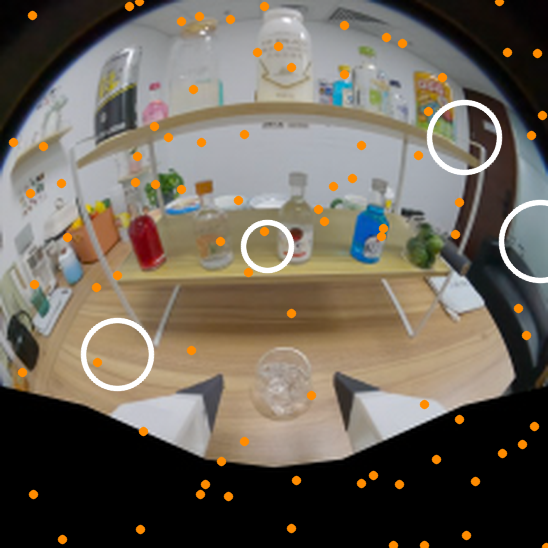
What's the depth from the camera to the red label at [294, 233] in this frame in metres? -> In camera coordinates, the red label at [294, 233] has a depth of 0.22m.
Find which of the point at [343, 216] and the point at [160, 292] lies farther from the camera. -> As for the point at [343, 216] and the point at [160, 292], the farther away is the point at [160, 292].
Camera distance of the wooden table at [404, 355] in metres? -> The z-distance from the camera to the wooden table at [404, 355] is 0.30m.
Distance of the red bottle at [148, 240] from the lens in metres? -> The distance from the camera to the red bottle at [148, 240] comes out to 0.22m.
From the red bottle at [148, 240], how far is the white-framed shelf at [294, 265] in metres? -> From the red bottle at [148, 240] to the white-framed shelf at [294, 265] it is 0.18m.
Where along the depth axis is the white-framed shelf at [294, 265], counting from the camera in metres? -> From where the picture was taken, the white-framed shelf at [294, 265] is about 0.24m away.
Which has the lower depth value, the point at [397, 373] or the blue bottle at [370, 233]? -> Of the point at [397, 373] and the blue bottle at [370, 233], the shallower in depth is the blue bottle at [370, 233].
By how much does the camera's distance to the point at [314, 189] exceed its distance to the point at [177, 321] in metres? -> The point at [314, 189] is more remote from the camera than the point at [177, 321] by 1.57m.
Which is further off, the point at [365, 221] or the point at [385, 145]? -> Of the point at [365, 221] and the point at [385, 145], the more remote from the camera is the point at [385, 145].
